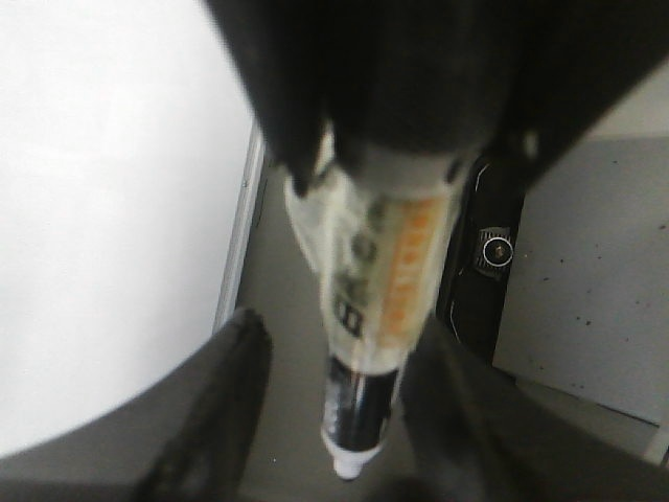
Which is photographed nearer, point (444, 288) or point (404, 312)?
point (404, 312)

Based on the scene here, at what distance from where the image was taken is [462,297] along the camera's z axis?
96.1 cm

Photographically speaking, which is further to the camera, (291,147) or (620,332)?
(620,332)

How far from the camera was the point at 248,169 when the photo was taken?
41.3 centimetres

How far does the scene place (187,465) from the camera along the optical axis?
0.233 ft

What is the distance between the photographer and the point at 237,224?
1.352 feet

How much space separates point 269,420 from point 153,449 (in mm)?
1116

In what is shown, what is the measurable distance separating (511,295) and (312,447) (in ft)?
1.817

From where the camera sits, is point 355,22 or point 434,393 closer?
point 355,22

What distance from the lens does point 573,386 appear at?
2.069 feet

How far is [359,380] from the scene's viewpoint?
0.100 m

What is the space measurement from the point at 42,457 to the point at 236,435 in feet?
0.136

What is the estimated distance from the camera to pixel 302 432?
1.097 metres

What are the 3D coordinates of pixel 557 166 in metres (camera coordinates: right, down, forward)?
(0.332, -0.091, 0.769)

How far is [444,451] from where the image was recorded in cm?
9.5

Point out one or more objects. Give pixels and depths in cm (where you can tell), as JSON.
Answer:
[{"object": "board", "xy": [105, 209]}, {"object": "tape-wrapped marker", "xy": [381, 283], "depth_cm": 7.6}]

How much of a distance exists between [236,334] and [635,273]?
575 mm

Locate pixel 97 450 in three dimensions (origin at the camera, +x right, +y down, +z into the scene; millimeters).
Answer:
(-31, 29, 66)
